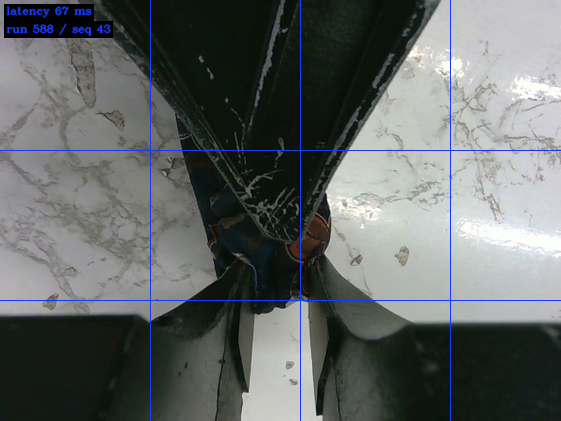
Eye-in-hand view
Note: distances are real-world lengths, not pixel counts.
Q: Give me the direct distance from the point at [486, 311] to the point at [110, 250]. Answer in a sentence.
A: The direct distance between the point at [486, 311] and the point at [110, 250] works out to 8.1 inches.
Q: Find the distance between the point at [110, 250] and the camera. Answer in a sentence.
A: The picture puts the point at [110, 250] at a depth of 6.2 inches.
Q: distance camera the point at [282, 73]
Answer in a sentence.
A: The estimated depth of the point at [282, 73] from the camera is 2.9 inches.
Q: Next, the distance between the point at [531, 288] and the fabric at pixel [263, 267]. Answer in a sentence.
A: The estimated distance from the fabric at pixel [263, 267] to the point at [531, 288] is 6.6 inches.
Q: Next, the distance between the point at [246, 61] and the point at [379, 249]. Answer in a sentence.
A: Measured in 3D, the distance from the point at [246, 61] to the point at [379, 249] is 5.1 inches.
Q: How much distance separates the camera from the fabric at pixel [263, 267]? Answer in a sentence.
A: Measured from the camera, the fabric at pixel [263, 267] is 5.1 inches away.
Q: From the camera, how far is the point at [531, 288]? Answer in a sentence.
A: The distance between the lens and the point at [531, 288] is 7.8 inches.
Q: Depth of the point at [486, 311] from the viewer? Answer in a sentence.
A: Seen from the camera, the point at [486, 311] lies at a depth of 7.8 inches.
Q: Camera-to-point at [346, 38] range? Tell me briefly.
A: The point at [346, 38] sits 2.7 inches from the camera.
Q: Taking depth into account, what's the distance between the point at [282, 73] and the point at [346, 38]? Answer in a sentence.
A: The distance from the point at [282, 73] to the point at [346, 38] is 0.6 inches.
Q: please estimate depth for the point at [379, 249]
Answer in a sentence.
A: The z-distance from the camera to the point at [379, 249] is 7.0 inches.
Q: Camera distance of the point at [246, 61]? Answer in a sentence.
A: Relative to the camera, the point at [246, 61] sits at a depth of 2.9 inches.
